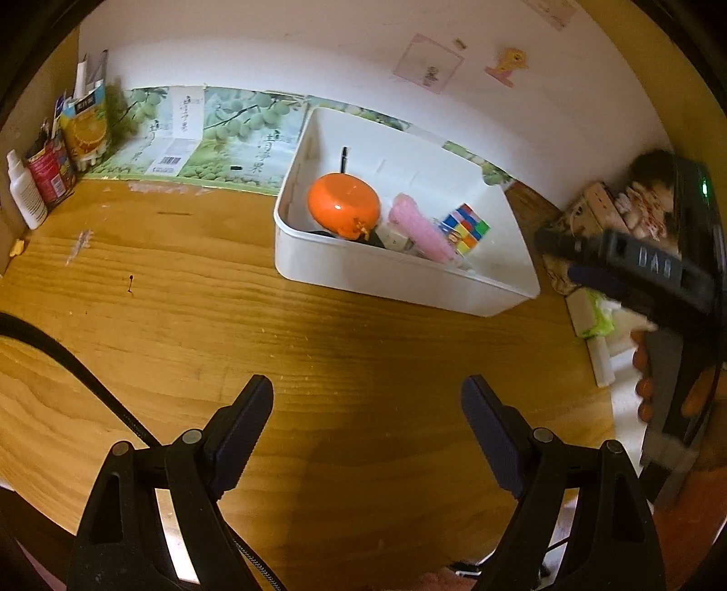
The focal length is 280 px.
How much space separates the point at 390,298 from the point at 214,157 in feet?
1.039

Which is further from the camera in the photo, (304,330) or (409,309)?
(409,309)

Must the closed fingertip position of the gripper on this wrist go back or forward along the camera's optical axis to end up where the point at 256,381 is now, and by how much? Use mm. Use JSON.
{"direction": "back", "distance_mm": 28}

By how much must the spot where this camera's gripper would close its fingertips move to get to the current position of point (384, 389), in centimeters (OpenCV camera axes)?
(1.9, 4.8, 13.2)

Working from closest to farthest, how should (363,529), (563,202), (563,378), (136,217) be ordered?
(363,529) → (136,217) → (563,378) → (563,202)

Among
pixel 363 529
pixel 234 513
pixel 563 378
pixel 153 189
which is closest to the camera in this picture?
pixel 234 513

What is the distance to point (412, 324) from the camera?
30.8 centimetres

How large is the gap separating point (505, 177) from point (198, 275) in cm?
47.5

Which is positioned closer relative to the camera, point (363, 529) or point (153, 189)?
point (363, 529)

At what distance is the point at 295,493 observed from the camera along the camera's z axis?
191 millimetres

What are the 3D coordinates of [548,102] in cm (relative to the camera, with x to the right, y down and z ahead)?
(27.0, -29.6, 26.1)

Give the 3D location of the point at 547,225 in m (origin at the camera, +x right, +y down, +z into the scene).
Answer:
(0.399, -0.171, 0.495)

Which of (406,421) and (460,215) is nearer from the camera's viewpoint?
(406,421)

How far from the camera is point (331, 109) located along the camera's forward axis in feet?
1.007

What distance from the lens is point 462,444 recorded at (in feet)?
0.865

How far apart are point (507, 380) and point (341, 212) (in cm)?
29.1

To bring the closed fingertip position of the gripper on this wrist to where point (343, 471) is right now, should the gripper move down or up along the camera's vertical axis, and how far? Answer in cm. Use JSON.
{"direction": "down", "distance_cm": 11.3}

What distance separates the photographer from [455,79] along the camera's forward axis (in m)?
0.262

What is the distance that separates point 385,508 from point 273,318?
21.1 centimetres

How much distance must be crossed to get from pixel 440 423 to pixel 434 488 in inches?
2.80

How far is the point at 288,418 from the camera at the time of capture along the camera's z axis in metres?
0.220

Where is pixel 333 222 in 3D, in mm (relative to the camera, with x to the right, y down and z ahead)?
(-28, -75, 249)

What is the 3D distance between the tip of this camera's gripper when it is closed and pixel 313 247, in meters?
0.126

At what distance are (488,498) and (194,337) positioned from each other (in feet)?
1.170

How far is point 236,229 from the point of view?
0.280 m

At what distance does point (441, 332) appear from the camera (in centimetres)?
31.8

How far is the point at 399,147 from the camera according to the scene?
36.3 cm
